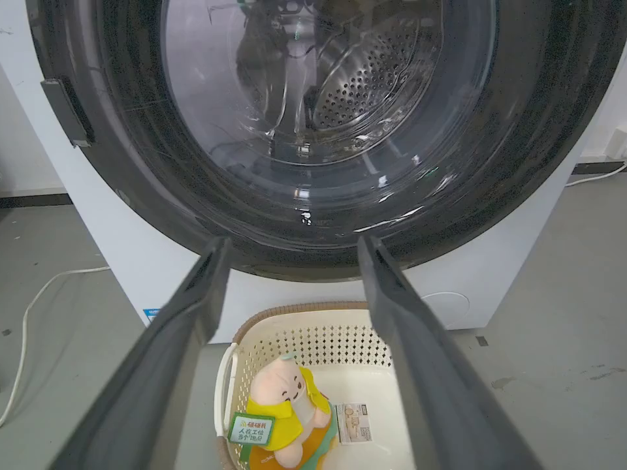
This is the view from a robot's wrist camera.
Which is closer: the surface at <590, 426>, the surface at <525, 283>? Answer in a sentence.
Weighing the surface at <590, 426> against the surface at <525, 283> for camera distance, the nearer is the surface at <590, 426>.
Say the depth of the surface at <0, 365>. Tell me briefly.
The surface at <0, 365> sits 23.2 in from the camera.
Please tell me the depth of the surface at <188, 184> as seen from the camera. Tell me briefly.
The depth at the surface at <188, 184> is 13.2 in.
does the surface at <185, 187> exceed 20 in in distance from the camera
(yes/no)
no
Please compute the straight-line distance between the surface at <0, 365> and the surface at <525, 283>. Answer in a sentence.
The surface at <0, 365> and the surface at <525, 283> are 43.4 in apart.
